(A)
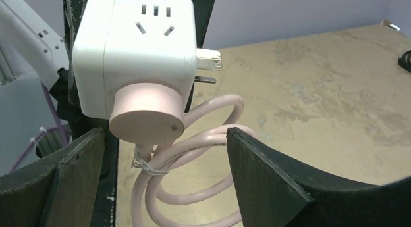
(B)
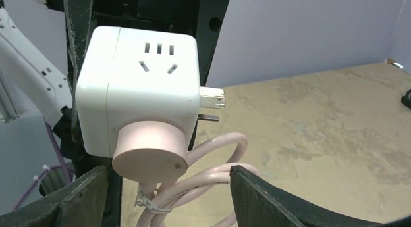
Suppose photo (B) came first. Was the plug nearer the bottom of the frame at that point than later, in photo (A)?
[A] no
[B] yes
B
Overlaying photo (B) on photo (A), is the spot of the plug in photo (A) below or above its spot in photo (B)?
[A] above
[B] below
A
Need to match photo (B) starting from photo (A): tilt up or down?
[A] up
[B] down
A
